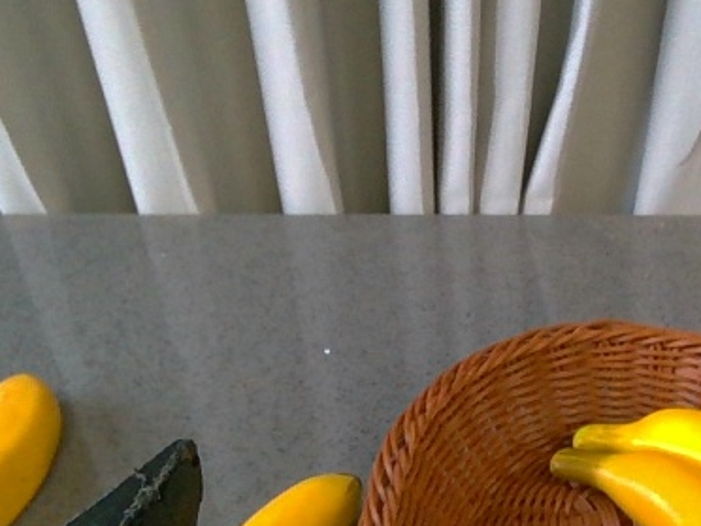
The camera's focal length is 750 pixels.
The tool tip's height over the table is 23.2 cm.
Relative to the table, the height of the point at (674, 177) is 4.2 cm.
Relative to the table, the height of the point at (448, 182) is 3.1 cm.
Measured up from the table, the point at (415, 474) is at 5.9 cm.
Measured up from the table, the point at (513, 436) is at 2.9 cm.
